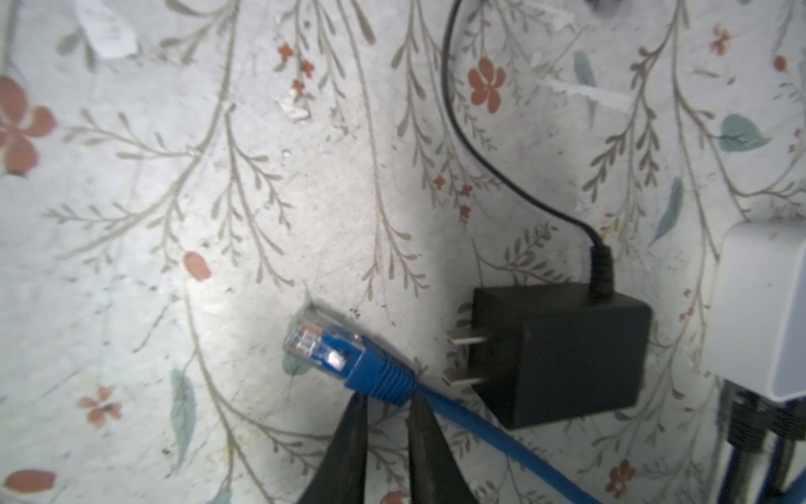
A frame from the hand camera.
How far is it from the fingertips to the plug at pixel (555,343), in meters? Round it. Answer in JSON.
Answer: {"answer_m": 0.06}
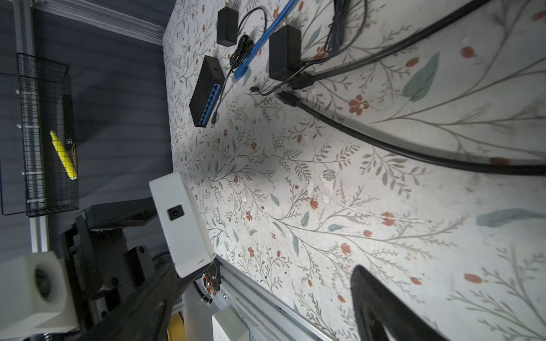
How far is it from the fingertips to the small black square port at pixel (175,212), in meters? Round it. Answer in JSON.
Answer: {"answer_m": 0.08}
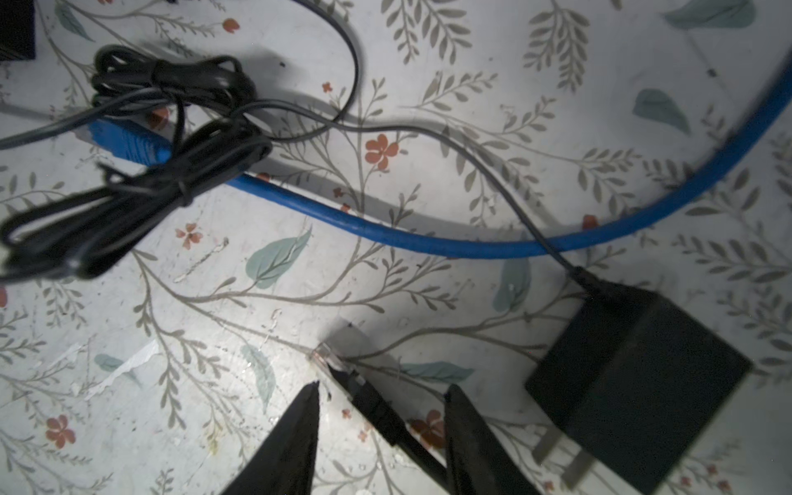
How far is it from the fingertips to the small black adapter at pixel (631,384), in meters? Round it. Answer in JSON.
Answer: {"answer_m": 0.08}
